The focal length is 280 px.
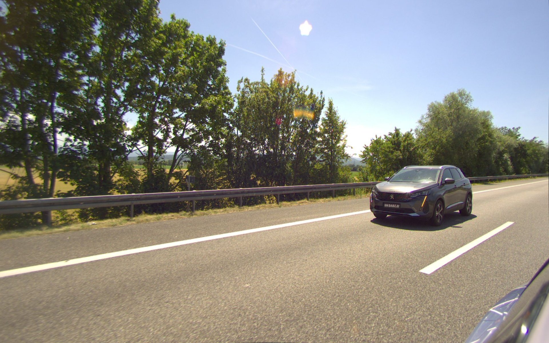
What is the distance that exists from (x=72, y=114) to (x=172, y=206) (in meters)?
4.93

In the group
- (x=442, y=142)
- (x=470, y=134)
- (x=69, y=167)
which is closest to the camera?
(x=69, y=167)

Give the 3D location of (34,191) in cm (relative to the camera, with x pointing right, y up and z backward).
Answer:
(-795, -75, -954)

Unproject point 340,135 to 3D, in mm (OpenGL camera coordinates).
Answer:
(4953, 2209, -20029)

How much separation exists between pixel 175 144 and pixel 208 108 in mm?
2130

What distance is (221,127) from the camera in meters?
17.6

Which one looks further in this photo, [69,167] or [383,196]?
[69,167]

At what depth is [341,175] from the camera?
831 inches

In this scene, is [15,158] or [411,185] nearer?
[411,185]

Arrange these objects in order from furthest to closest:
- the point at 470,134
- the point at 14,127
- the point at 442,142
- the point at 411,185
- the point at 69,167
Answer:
the point at 470,134 → the point at 442,142 → the point at 69,167 → the point at 14,127 → the point at 411,185

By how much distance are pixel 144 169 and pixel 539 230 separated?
13.1 m

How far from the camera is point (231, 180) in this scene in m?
14.3

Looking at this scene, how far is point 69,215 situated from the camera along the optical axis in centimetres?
1053

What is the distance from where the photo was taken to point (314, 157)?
18.5m

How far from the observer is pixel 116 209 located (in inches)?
429

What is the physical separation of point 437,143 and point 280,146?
2475 cm

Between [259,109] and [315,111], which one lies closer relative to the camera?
[259,109]

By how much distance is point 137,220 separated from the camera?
8.10 m

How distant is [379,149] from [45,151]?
24.2m

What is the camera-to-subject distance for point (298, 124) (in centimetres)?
2069

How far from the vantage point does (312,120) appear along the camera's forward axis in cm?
1858

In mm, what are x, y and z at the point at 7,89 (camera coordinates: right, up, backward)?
(-9695, 2798, -10438)

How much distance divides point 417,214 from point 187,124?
39.4 feet
